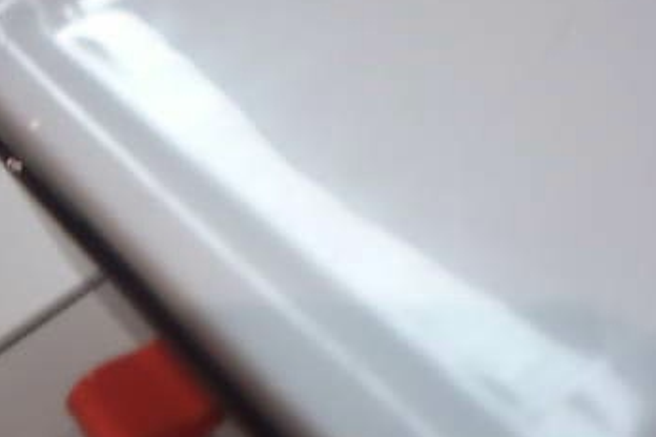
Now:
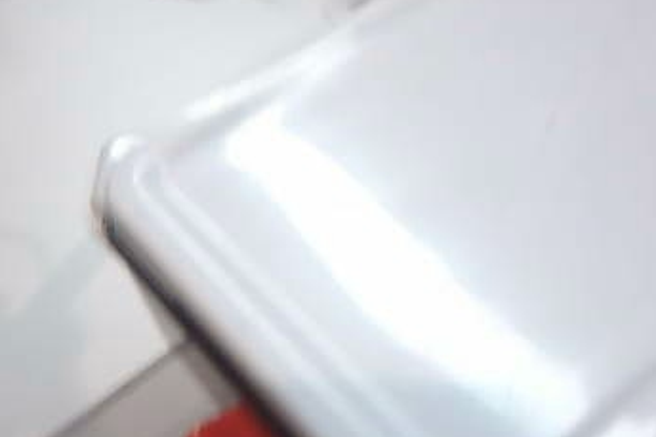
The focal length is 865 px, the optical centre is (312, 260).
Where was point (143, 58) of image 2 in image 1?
out of view
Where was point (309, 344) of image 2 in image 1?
[257, 236]
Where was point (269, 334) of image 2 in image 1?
[193, 225]
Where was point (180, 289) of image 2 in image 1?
[58, 166]
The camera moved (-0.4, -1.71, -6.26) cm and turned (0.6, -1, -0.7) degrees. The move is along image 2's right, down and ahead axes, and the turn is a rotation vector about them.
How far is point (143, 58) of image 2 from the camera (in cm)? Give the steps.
In image 1: out of view, so can't triangulate
Depth ≈ 52.2 cm
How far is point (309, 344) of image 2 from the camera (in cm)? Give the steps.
In image 1: (257, 236)
Lens distortion: small
With the camera's turn undone = (257, 236) rotated by (-0.6, 1, 0.7) degrees = (272, 245)
Shift in y = 245 - 344 = -99 px
Pixels from centre = 245 - 260 = -15 px
Depth = (focal length × move down - pixels from centre × move ahead) / shift = (865 × (-1.71) - (-15) × (-6.26)) / (-99) = (-1479.15 - 93.9) / (-99) = -1573.05 / (-99) = 15.9 cm
